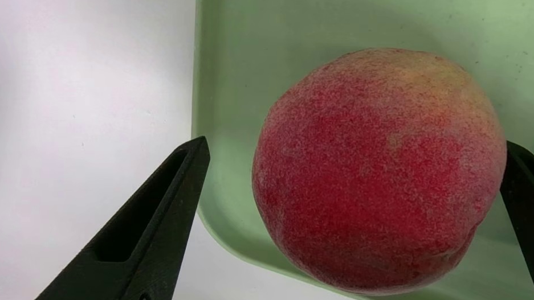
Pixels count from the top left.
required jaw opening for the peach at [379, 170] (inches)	2
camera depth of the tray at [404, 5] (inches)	5
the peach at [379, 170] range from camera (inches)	3
